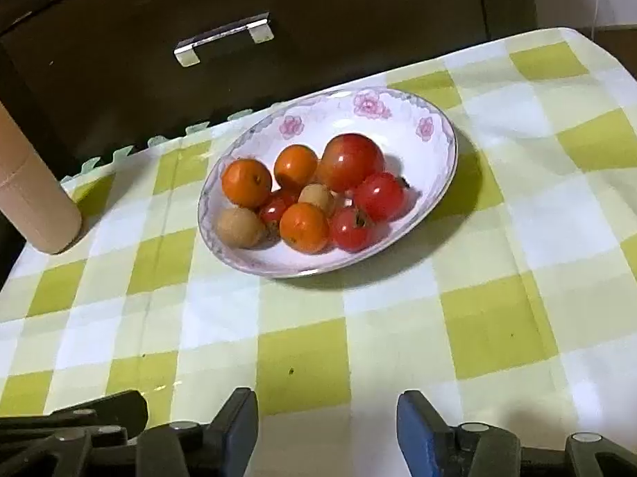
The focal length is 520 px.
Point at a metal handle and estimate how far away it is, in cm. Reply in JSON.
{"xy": [252, 30], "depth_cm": 39.9}
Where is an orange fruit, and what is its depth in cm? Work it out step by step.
Pixel: (245, 183)
Opposite edges: (229, 165), (264, 200)
Size in the image = sqrt((264 - 229)^2 + (200 - 165)^2) = 49 px
True size ≈ 3.3 cm
Distance from the camera = focal length * true size / size in the image = 520 * 3.3 / 49 = 35.0 cm
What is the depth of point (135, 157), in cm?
49.2
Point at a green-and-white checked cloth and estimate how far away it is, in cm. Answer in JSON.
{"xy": [584, 280], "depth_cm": 26.2}
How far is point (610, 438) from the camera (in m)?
0.209
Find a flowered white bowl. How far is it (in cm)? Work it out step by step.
Pixel: (415, 136)
Opposite edges: (201, 234), (451, 128)
Size in the image = sqrt((451 - 201)^2 + (234 - 128)^2) = 272 px
True size ≈ 18.2 cm
Distance from the camera = focal length * true size / size in the image = 520 * 18.2 / 272 = 34.8 cm
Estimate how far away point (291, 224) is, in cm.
31.4
